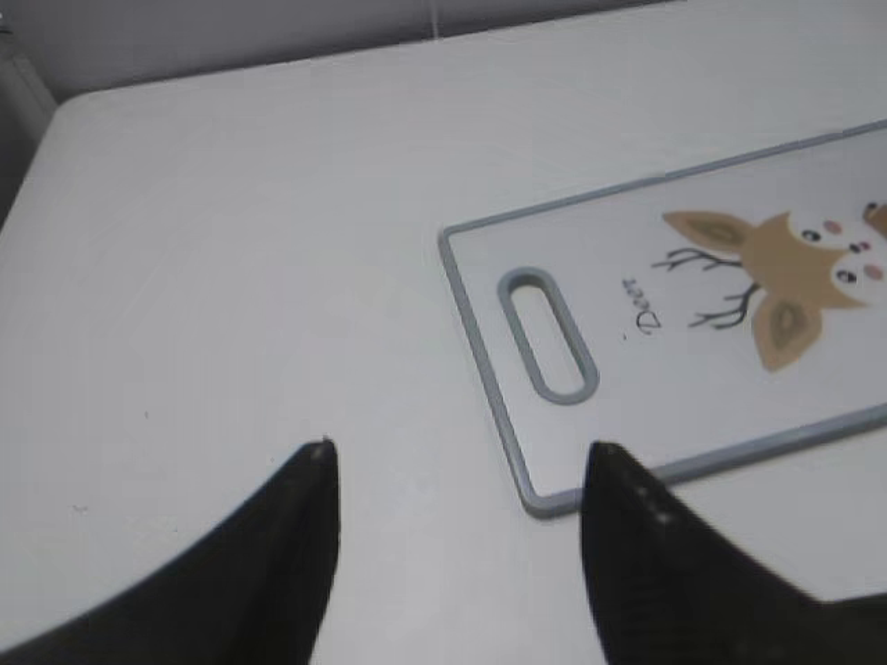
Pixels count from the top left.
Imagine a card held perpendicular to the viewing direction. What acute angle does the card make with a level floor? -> ~38 degrees
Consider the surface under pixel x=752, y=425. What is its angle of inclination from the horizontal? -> ~1 degree
